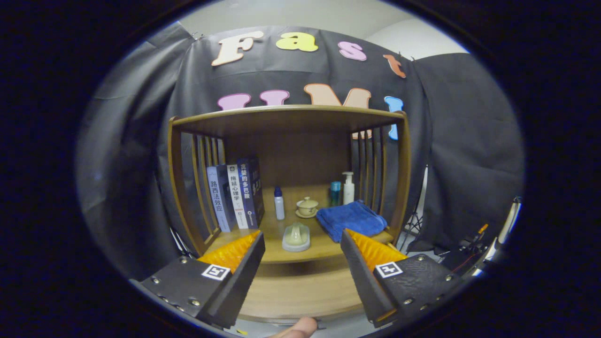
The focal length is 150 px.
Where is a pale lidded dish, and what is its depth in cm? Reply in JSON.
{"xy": [296, 237], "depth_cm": 36.4}
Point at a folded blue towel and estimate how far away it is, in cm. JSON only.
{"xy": [349, 218], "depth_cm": 41.9}
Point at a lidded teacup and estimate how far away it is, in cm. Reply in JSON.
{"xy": [307, 206], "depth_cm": 52.9}
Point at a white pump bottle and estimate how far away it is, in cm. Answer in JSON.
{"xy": [348, 187], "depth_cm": 57.5}
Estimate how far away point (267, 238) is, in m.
0.417
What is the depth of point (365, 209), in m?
0.464
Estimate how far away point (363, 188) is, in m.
0.563
